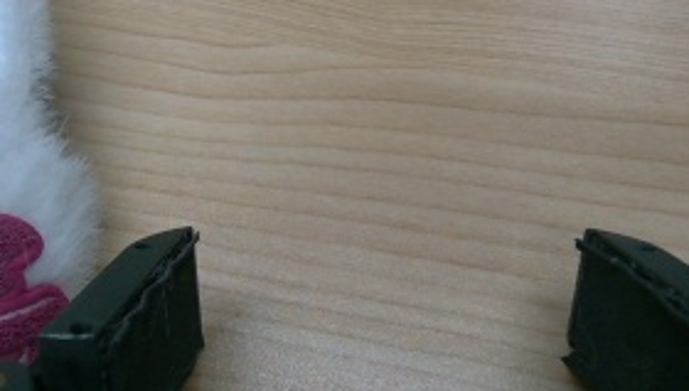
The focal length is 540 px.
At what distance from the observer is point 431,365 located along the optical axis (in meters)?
0.10

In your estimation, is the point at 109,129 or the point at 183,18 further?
the point at 183,18

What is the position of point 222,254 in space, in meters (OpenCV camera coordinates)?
(-0.025, 0.012, 0.110)

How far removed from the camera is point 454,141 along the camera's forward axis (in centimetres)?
12.7

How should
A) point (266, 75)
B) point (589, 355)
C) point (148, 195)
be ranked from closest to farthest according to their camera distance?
point (589, 355), point (148, 195), point (266, 75)

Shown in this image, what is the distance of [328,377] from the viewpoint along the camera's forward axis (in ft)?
0.31

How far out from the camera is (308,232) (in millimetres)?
113

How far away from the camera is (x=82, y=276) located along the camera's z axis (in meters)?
0.10

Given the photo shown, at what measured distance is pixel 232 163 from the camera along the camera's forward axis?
0.12 m

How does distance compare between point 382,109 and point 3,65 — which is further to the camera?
point 382,109

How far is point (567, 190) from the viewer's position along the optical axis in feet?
0.39

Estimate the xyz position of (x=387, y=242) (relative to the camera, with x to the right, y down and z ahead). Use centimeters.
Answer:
(0.9, 1.0, 11.1)

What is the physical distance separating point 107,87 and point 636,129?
0.430 feet

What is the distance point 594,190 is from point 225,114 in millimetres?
87

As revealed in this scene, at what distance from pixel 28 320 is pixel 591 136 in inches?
4.87

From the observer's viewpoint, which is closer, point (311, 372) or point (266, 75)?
point (311, 372)

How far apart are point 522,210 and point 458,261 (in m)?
0.02

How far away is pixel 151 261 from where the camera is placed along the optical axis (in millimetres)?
77

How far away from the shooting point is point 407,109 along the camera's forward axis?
0.13 metres

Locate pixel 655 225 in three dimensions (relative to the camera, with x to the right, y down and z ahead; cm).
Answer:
(6.7, 0.6, 11.4)

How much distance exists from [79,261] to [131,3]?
0.283 feet

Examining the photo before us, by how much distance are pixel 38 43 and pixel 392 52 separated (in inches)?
3.28

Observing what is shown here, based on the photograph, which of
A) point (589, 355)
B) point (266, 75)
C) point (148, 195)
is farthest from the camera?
point (266, 75)
